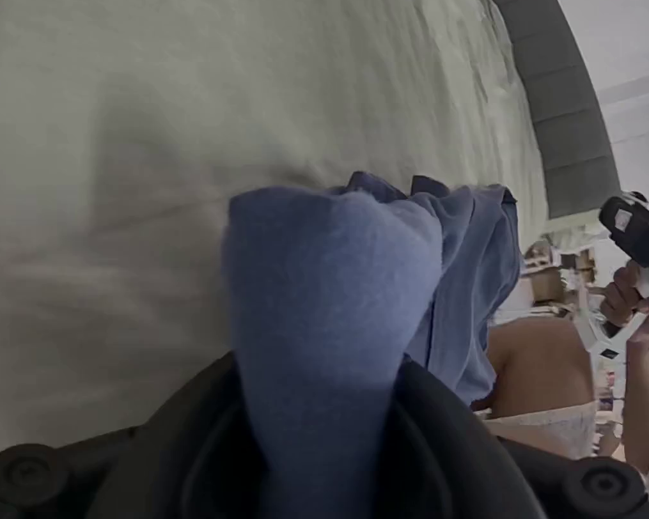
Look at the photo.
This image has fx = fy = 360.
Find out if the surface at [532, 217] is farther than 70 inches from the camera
no

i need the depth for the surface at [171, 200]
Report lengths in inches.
It's about 3.9 inches away.

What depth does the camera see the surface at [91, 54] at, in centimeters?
I'd say 7.5 centimeters.

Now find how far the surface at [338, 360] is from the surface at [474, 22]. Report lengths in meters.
~0.877 meters

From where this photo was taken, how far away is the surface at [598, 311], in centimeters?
It's roughly 40.1 centimeters from the lens.

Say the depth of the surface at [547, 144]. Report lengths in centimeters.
Looks like 100.3 centimeters.

